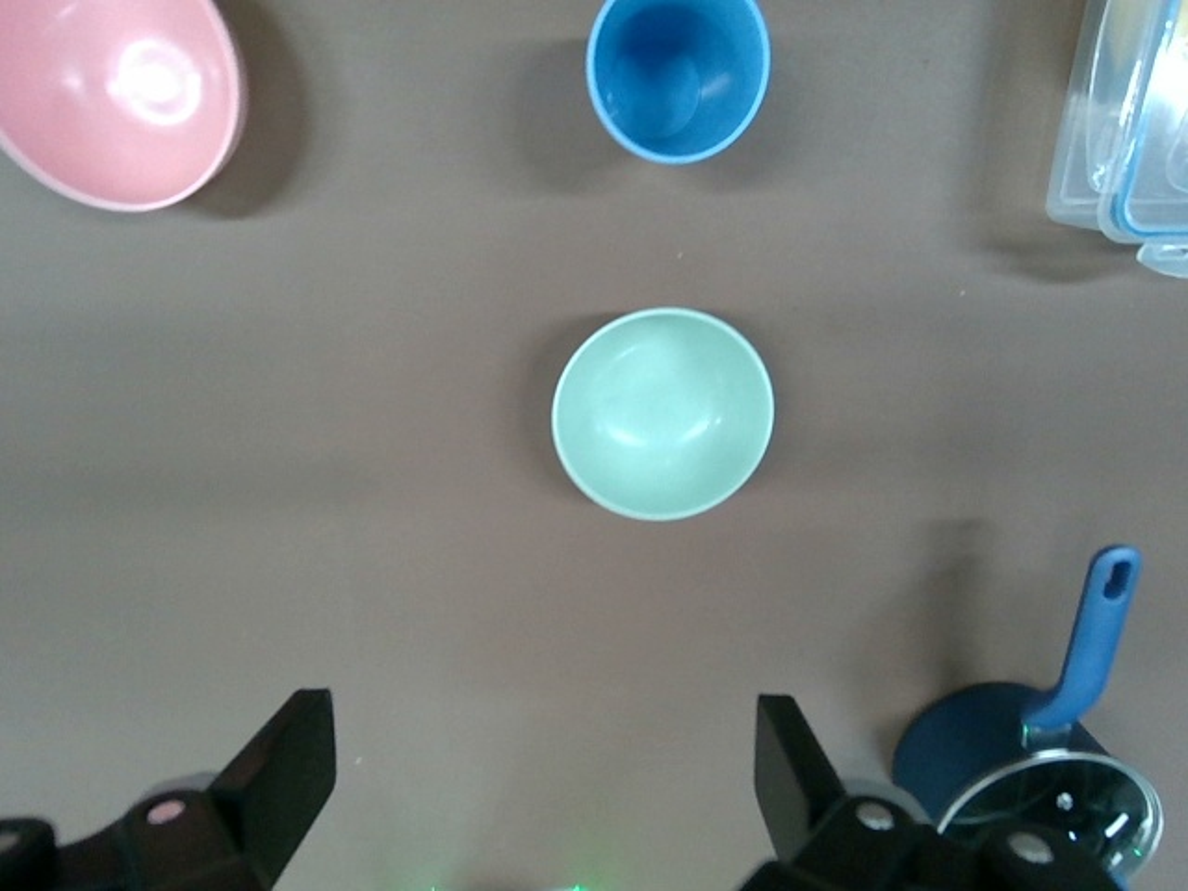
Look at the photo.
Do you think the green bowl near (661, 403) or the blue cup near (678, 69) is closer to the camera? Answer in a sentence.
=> Between the green bowl near (661, 403) and the blue cup near (678, 69), the one that comes first in depth is the blue cup.
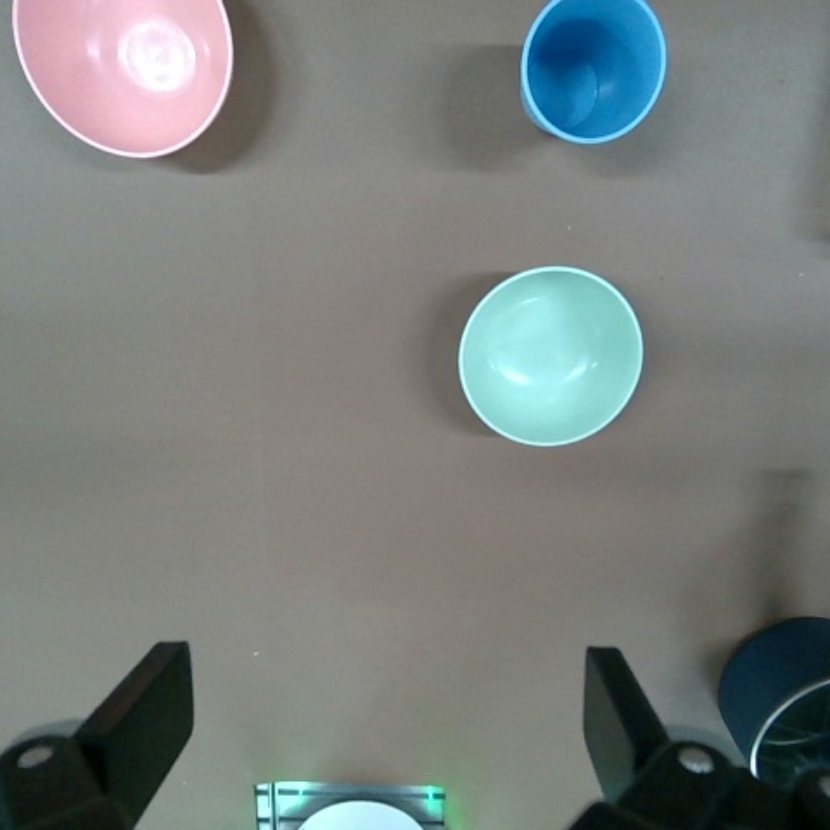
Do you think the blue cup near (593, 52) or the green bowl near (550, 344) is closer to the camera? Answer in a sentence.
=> Between the blue cup near (593, 52) and the green bowl near (550, 344), the one that comes first in depth is the blue cup.
